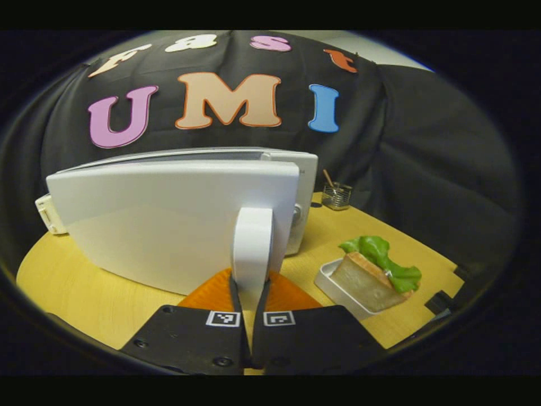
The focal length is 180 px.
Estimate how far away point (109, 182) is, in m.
0.123
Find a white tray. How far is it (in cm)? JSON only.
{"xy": [335, 288], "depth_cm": 20.0}
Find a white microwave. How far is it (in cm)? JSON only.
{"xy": [304, 169], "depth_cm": 25.1}
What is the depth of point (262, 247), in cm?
10.5
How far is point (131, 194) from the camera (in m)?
0.126
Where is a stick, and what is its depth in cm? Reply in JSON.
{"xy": [327, 177], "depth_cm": 62.1}
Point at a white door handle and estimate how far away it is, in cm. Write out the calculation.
Location: (252, 239)
Endpoints: (232, 256), (269, 258)
Size in the image = sqrt((269 - 232)^2 + (258 - 256)^2) = 37 px
Actual size ≈ 2.3 cm
Depth = focal length * actual size / size in the image = 180 * 2.3 / 37 = 11.2 cm
